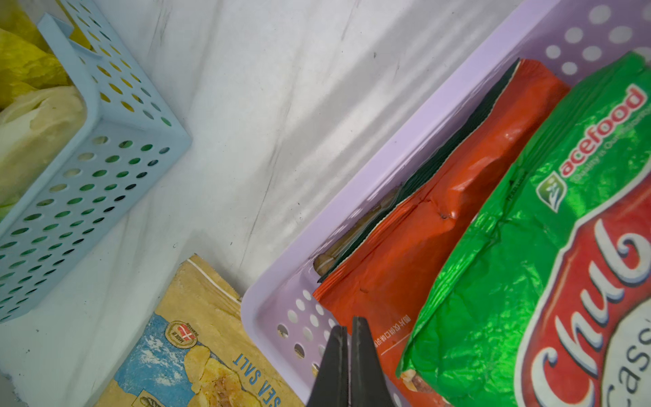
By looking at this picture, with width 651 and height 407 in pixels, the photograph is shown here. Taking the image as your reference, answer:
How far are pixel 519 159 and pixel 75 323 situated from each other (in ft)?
1.317

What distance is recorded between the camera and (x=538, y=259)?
10.8cm

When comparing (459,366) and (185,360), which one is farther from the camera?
(185,360)

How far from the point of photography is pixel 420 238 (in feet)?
0.449

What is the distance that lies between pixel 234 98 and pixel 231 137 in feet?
0.102

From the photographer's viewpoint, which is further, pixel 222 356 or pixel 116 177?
pixel 222 356

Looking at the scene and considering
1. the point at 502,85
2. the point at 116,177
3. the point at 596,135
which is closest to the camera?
the point at 596,135

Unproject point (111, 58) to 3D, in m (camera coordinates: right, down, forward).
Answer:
(-0.166, -0.101, 0.168)

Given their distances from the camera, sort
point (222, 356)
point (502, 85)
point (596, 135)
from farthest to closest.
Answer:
point (222, 356)
point (502, 85)
point (596, 135)

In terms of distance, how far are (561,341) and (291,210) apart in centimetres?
17.8

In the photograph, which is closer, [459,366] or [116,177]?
[459,366]

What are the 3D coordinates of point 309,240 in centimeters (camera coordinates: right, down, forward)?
(-1.4, 1.7, 11.7)

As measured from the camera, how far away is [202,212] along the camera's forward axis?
0.680ft

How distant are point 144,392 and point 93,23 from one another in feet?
0.975

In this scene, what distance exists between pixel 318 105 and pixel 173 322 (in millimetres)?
212

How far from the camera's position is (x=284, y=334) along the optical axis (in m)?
0.134

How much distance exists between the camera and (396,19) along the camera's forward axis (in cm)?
17.6

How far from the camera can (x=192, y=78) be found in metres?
0.201

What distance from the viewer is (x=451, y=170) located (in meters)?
0.137

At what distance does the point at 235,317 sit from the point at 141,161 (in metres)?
0.137

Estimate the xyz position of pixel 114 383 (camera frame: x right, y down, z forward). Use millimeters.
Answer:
(-207, 155, 212)

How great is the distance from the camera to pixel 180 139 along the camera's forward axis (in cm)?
18.9

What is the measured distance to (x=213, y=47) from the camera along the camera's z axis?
7.73 inches
